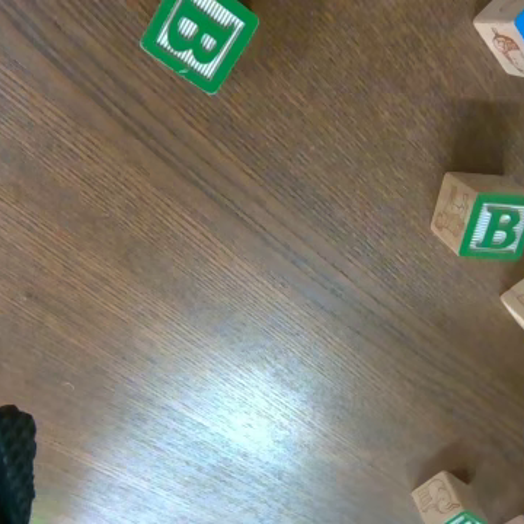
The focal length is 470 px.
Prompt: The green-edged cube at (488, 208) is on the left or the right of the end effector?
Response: right

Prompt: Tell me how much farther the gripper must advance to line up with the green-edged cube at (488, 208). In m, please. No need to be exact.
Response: 0.12 meters

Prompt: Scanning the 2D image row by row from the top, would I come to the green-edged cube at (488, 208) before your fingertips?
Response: yes

